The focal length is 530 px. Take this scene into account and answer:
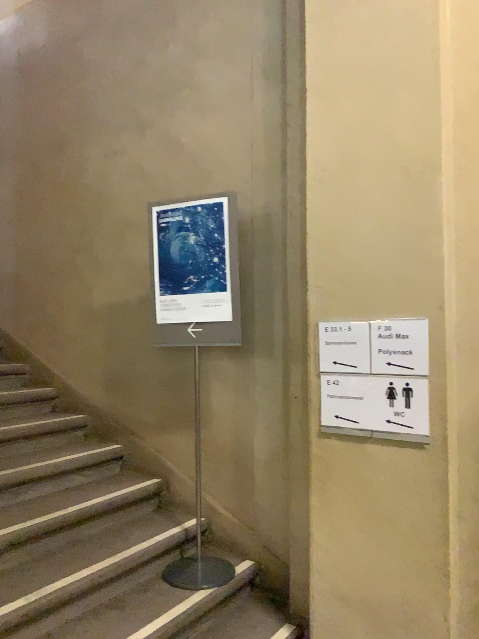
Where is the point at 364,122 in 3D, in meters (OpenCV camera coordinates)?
(0.49, -0.78, 2.11)

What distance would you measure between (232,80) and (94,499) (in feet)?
7.61

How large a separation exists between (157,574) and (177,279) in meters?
1.39

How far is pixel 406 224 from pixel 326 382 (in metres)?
0.69

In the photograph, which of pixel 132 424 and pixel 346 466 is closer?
pixel 346 466

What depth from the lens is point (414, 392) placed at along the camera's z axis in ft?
6.48

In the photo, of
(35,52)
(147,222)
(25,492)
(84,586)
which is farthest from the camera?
(35,52)

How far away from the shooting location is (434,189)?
6.41ft

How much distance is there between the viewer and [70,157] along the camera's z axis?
3629 mm

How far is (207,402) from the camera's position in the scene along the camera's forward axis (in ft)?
9.65

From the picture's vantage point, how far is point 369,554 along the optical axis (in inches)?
80.6

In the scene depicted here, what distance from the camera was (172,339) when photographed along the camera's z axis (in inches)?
106

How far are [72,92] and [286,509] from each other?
3.02m

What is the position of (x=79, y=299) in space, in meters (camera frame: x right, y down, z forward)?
(-1.07, -0.12, 3.54)

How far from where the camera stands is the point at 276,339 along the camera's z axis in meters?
2.67

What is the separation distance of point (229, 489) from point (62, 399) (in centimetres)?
141

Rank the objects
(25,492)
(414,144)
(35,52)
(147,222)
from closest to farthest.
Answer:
1. (414,144)
2. (25,492)
3. (147,222)
4. (35,52)

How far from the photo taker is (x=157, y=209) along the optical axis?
8.76ft

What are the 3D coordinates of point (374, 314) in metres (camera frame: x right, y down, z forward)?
(0.52, -0.01, 2.07)

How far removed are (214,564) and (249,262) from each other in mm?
1521

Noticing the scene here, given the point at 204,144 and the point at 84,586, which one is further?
the point at 204,144

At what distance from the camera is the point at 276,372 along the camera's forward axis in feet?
8.78

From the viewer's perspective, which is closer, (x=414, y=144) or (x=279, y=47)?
(x=414, y=144)
